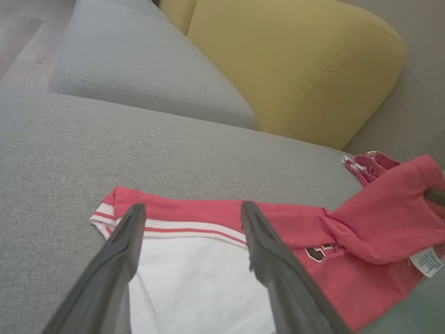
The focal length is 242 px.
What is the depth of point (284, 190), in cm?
34.7
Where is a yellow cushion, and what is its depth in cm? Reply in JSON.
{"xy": [295, 64], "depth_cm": 67.3}
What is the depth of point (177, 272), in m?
0.191
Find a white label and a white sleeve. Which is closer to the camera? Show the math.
White label: pixel (426, 261), depth ≈ 25.6 cm
White sleeve: pixel (197, 292), depth ≈ 18.4 cm
Depths: 18.4 < 25.6
Closer to the camera: white sleeve
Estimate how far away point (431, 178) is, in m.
0.249
